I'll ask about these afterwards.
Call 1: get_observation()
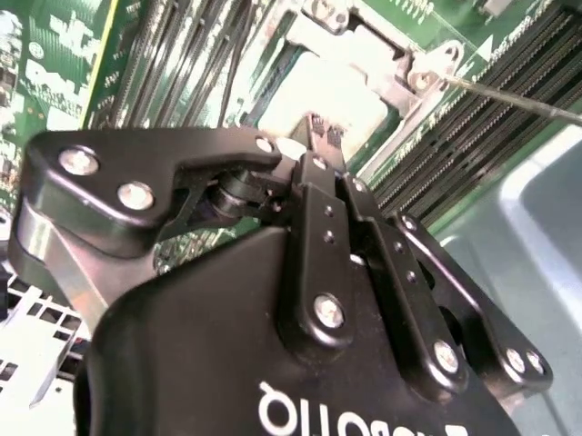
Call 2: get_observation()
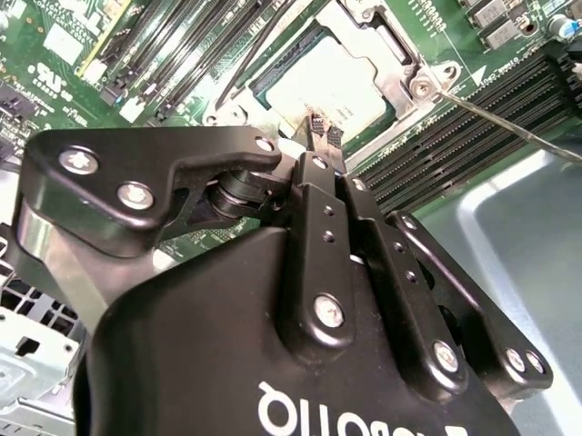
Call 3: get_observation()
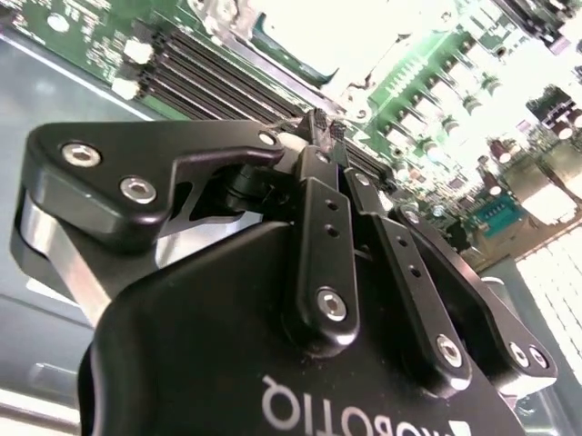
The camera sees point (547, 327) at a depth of 17.3 centimetres.
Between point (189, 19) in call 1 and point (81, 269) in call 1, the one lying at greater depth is point (189, 19) in call 1.
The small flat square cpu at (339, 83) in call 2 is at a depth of 15.2 centimetres.
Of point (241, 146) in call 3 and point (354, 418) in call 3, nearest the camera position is point (354, 418) in call 3.
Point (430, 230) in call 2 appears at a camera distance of 19.6 centimetres.
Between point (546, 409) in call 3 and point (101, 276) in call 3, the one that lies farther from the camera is point (546, 409) in call 3.
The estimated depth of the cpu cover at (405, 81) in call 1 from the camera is 14.1 centimetres.
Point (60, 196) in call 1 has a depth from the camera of 6.8 centimetres.
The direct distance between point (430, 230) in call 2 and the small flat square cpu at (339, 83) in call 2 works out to 9.5 centimetres.
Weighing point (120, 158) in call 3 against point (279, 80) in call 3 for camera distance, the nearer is point (120, 158) in call 3.
